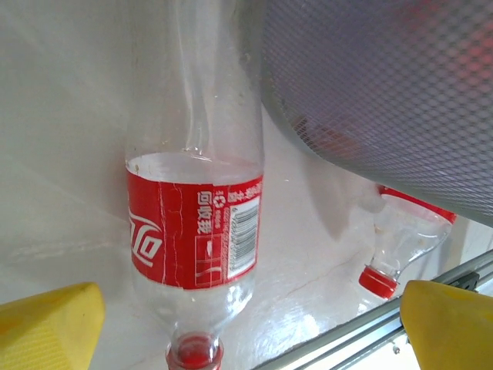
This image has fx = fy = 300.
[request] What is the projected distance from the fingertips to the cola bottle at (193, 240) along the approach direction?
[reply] 2.8 centimeters or so.
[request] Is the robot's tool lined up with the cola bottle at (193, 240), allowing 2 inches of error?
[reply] yes
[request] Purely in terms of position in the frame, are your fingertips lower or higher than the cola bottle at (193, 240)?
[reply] The fingertips are lower in the frame.
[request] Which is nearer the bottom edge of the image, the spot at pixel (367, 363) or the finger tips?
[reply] The spot at pixel (367, 363) is closer to the bottom edge than the finger tips.
